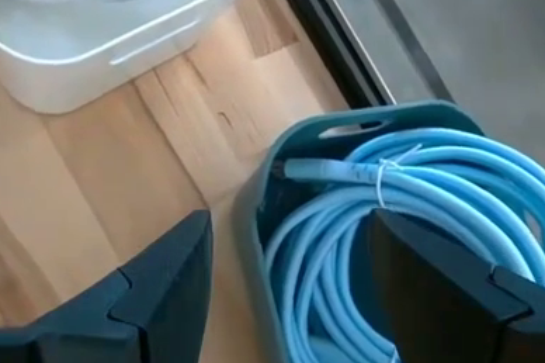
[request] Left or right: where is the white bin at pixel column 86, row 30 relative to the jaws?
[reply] left
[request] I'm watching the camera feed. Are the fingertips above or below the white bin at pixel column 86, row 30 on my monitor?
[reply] below
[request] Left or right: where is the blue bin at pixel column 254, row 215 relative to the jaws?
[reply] left
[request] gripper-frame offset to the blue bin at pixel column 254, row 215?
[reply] 1.2 centimeters left; 4.7 centimeters down; 9.7 centimeters forward
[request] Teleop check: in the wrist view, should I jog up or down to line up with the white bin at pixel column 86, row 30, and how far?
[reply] 3.2 centimeters up
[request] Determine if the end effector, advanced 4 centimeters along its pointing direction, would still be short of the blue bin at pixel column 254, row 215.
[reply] yes
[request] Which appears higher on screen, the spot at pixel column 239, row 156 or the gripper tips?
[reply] the spot at pixel column 239, row 156
